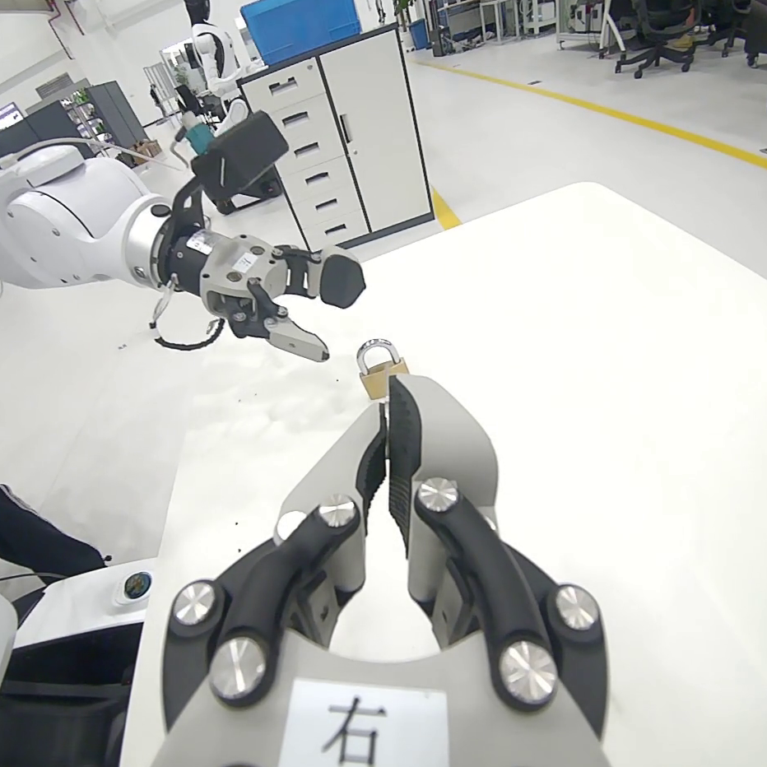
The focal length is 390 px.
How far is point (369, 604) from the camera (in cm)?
25.6
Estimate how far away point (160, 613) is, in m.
0.302
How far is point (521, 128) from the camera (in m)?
2.858
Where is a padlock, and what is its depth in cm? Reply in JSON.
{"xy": [375, 377], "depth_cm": 36.5}
